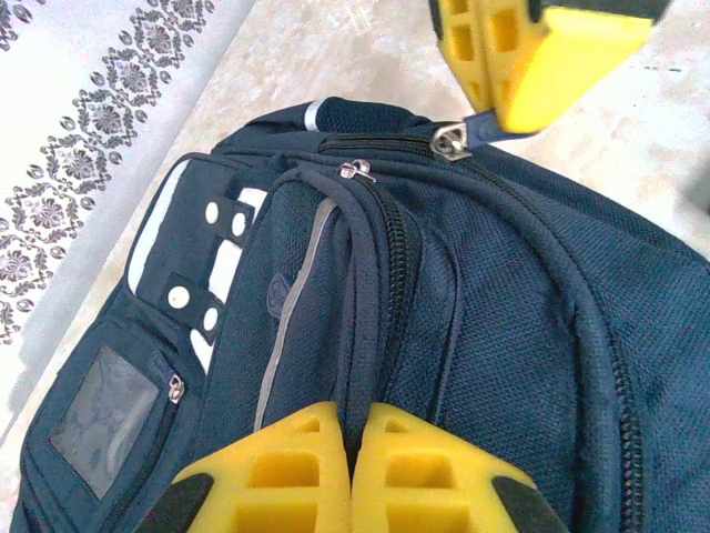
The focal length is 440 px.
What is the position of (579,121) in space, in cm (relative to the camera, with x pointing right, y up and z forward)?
(15.8, 10.1, 29.5)

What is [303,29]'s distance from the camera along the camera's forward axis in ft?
1.667

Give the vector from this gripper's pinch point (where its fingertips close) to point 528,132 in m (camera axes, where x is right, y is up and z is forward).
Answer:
(0.055, 0.077, 0.040)

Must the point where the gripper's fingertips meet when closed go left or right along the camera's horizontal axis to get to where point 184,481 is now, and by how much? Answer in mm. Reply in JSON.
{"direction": "left", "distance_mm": 24}

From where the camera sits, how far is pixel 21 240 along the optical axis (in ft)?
1.376

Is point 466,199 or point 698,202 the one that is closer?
point 466,199

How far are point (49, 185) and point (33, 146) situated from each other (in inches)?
1.54

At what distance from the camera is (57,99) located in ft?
1.408

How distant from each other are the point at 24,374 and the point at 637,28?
541mm

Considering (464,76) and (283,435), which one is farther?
(464,76)

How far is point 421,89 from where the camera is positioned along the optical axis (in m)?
0.377

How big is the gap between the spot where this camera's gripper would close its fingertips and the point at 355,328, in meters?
0.022

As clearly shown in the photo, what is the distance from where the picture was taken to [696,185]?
9.64 inches

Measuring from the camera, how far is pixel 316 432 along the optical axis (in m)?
0.078

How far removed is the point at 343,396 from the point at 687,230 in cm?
24.5

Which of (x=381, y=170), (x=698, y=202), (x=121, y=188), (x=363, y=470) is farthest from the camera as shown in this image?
(x=121, y=188)

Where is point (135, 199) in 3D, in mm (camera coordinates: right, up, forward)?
(-247, 83, 507)

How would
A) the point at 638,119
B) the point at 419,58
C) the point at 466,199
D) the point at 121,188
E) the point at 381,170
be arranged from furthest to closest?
the point at 121,188 > the point at 419,58 > the point at 638,119 > the point at 381,170 > the point at 466,199

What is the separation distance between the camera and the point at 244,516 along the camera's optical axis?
0.060 meters

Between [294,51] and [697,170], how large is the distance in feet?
1.333

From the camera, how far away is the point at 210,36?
0.559 m

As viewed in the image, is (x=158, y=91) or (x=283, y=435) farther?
(x=158, y=91)

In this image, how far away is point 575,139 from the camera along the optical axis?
0.291 meters

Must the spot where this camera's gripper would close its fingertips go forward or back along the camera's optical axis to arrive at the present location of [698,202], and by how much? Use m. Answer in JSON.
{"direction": "forward", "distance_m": 0.147}

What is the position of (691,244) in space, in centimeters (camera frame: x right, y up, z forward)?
(18.6, 1.4, 23.3)

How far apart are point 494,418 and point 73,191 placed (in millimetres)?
495

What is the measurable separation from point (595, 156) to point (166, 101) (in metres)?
0.468
